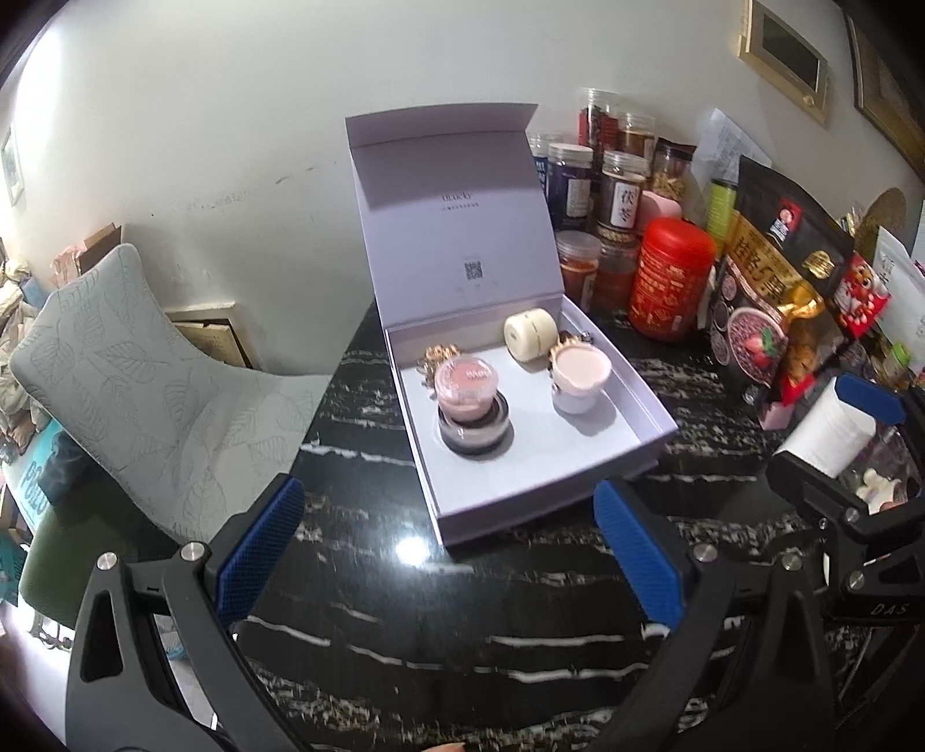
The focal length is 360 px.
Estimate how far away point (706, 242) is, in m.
0.34
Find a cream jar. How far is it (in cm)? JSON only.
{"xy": [528, 334], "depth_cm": 37.7}
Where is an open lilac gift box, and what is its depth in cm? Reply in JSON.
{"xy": [613, 463], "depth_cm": 25.8}
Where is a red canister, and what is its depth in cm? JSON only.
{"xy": [668, 278], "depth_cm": 36.8}
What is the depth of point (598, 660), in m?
0.18
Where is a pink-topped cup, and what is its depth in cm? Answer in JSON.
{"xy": [580, 371], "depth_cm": 32.2}
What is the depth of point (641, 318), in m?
0.43
